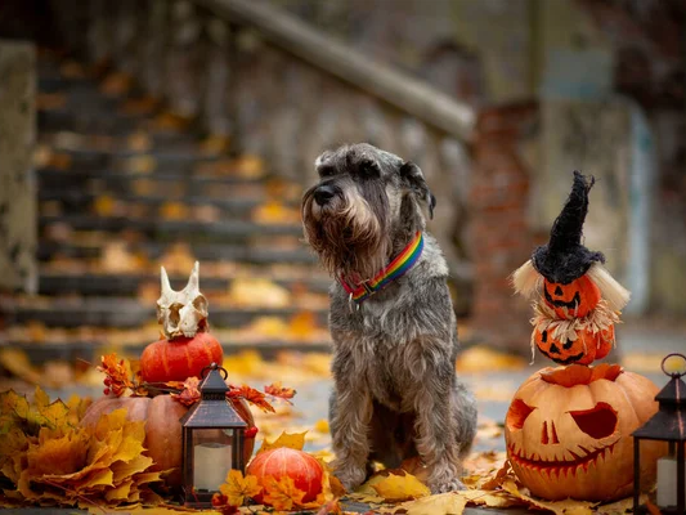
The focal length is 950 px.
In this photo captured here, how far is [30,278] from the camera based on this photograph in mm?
6942

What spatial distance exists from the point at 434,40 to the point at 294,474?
508 inches

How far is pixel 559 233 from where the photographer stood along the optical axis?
354 centimetres

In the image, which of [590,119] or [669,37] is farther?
[669,37]

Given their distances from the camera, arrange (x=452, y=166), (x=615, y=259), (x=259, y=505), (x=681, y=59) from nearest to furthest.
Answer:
(x=259, y=505), (x=615, y=259), (x=452, y=166), (x=681, y=59)

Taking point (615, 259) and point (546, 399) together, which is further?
point (615, 259)

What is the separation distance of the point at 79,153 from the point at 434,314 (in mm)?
6383

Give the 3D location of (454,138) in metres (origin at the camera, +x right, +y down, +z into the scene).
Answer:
(1.08, -1.14, 9.15)

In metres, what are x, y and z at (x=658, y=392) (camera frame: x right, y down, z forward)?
(1.16, 0.50, 3.52)

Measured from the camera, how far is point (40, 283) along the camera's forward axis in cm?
789

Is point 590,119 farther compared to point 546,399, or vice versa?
point 590,119

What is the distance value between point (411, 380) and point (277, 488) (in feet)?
2.56

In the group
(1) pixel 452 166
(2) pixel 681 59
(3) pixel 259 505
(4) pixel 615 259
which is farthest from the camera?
(2) pixel 681 59

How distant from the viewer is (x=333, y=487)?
3838 mm

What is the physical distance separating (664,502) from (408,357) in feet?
3.79

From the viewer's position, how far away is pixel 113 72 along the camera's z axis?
1125 centimetres

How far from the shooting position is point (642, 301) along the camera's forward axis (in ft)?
50.3

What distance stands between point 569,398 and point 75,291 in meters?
5.45

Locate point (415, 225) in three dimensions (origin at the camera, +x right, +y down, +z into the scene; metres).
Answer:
(0.30, -0.13, 3.99)

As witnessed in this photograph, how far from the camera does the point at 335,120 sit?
9734 millimetres

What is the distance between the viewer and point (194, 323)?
391 cm

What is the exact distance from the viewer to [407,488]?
3.74 metres

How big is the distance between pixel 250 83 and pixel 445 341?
6.76 metres
